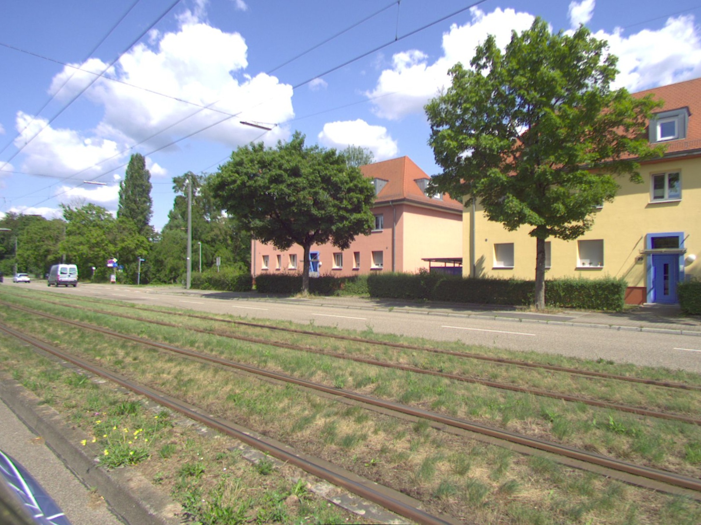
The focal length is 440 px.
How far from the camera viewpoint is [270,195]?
29.6 meters

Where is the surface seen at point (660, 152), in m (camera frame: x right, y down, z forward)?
(12.29, -4.24, 16.89)

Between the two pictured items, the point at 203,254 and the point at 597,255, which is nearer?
the point at 597,255

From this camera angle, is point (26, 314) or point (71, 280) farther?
point (71, 280)

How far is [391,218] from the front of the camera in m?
33.2

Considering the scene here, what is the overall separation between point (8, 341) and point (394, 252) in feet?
85.8

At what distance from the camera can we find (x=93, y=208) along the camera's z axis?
230 ft

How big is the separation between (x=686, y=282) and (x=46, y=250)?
94.1m

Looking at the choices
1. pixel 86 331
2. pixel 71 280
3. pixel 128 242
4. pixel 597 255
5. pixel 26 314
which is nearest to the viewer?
pixel 86 331

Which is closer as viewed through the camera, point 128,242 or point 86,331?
point 86,331

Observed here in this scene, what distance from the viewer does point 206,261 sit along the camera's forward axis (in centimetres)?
6394

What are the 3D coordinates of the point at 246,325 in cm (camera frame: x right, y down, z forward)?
(-276, 163, 1178)

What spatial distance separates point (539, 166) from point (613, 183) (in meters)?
2.99

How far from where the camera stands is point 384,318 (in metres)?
15.9

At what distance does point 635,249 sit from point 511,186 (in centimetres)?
792

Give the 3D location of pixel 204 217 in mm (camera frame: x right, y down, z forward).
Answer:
(-24073, -7250, 73247)

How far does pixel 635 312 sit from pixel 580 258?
17.9 ft

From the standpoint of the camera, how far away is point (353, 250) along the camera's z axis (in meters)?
36.0

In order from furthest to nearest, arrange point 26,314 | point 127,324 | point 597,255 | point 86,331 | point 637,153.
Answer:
point 597,255, point 637,153, point 26,314, point 127,324, point 86,331

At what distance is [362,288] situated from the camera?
2870cm

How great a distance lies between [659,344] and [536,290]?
31.3 feet

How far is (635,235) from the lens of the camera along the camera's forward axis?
19.9 m

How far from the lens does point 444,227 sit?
36.4 metres
